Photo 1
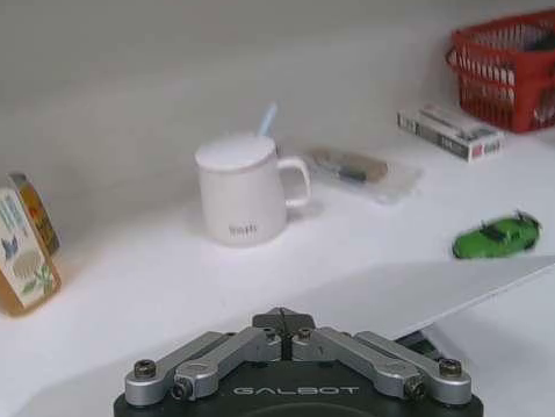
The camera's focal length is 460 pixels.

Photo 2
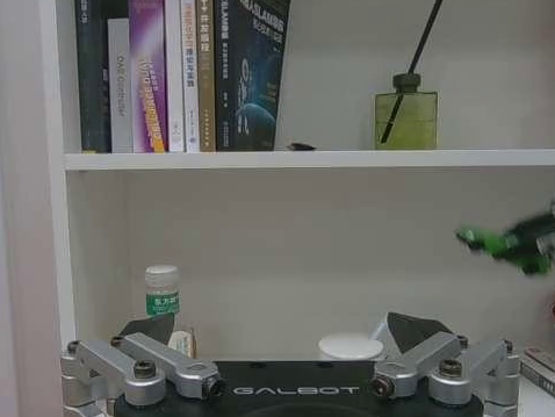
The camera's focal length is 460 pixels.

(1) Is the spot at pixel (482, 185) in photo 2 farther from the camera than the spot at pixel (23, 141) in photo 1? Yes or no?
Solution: yes
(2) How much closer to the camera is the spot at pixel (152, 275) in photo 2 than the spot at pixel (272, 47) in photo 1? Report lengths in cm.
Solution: 11.5
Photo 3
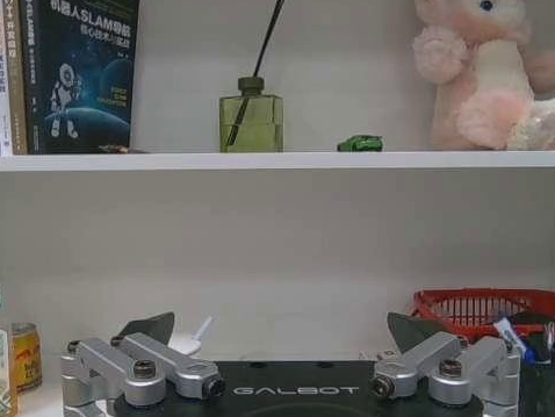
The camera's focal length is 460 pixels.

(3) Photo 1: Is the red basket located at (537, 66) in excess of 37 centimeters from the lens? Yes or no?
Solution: yes
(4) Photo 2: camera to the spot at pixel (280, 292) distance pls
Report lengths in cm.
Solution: 78.1
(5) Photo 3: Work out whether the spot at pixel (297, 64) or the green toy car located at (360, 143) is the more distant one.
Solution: spot at pixel (297, 64)
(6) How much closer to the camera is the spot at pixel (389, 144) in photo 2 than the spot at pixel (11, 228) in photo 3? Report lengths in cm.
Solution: 12.1
